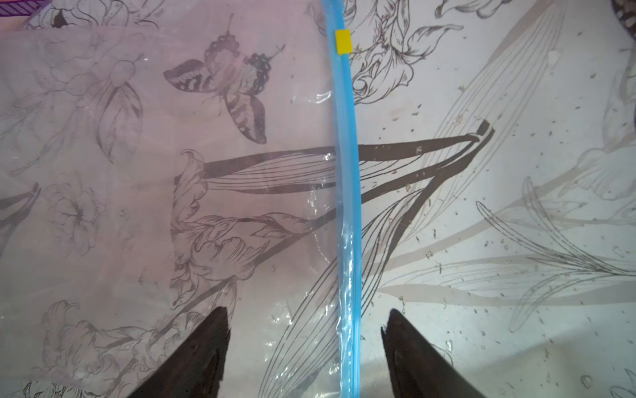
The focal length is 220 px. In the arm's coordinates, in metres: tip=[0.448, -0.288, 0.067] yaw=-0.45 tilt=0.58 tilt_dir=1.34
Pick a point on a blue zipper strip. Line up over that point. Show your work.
Blue zipper strip: pixel (347, 162)
Going straight down, the gripper lands at: (318, 284)
Offset right in the picture ≈ 0.020 m
Offset up in the picture ≈ 0.074 m
Picture right, in the arm's axes = (cos(yaw), sin(yaw)) = (cos(-0.45), sin(-0.45)) = (0.900, -0.435)
Picture up, in the arm's axes = (-sin(yaw), cos(yaw)) = (0.435, 0.900)
Move = offset right × picture right + offset up × picture up = 0.020 × (0.900, -0.435) + 0.074 × (0.435, 0.900) = (0.050, 0.058) m
Goal = tip + move = (0.448, -0.288) + (0.050, 0.058) = (0.498, -0.230) m
Distance to move = √(0.050² + 0.058²) = 0.077 m
Lined up to begin with (within 0.02 m)? 0.077 ≥ 0.02, so no
